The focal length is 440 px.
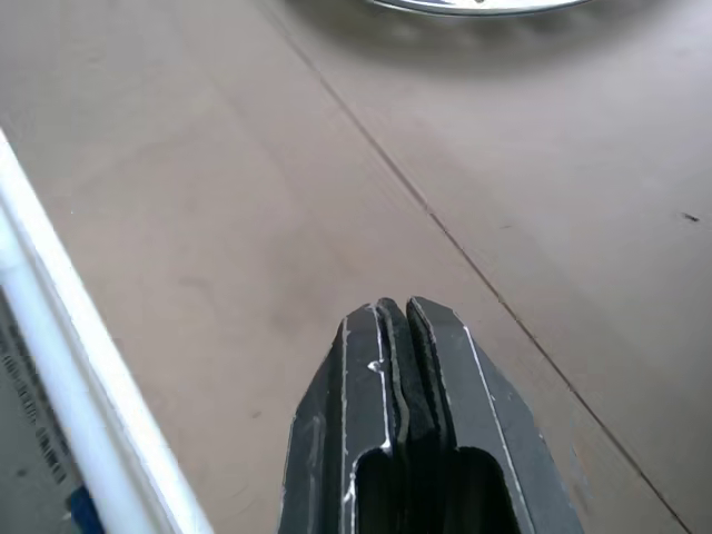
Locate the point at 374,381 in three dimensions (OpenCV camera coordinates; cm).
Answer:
(0.3, 1.7, 6.5)

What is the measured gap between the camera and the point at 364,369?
67 mm

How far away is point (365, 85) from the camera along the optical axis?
16.1 centimetres

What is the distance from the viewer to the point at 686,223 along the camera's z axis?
0.412ft

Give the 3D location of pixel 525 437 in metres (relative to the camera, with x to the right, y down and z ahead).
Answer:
(0.023, 0.023, 0.058)

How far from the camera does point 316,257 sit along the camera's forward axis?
0.14m

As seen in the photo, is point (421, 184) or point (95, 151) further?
point (95, 151)

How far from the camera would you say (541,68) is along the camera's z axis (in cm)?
15.0

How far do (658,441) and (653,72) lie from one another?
11.7cm

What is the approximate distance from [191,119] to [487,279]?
0.422 ft

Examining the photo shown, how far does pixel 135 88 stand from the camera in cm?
18.3

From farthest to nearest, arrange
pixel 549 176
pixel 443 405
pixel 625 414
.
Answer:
pixel 549 176, pixel 625 414, pixel 443 405

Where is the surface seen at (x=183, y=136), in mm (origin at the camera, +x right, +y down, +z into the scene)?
(-66, -52, 168)

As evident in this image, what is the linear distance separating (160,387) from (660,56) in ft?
0.65

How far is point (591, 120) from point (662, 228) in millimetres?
42

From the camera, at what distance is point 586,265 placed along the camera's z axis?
0.13 meters

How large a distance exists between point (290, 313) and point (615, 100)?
0.416 ft

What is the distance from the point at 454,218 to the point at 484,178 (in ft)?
0.06

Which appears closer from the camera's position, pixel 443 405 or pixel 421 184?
pixel 443 405

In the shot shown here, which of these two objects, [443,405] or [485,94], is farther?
[485,94]

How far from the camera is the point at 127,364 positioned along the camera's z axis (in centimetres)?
14.0

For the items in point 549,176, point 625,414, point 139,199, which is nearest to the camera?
point 625,414

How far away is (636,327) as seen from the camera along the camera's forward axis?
118 millimetres
